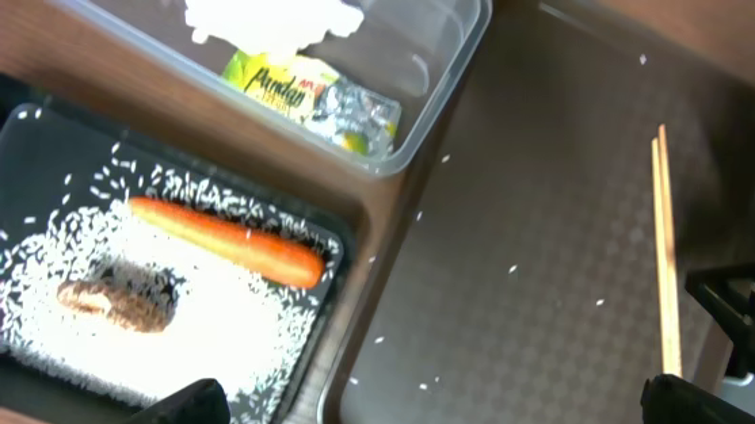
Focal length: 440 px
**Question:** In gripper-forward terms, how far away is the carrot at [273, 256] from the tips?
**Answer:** Approximately 197 mm.

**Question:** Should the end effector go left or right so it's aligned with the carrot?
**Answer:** My answer: left.

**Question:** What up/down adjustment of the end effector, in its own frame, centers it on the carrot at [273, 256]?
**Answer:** It's 68 mm down.

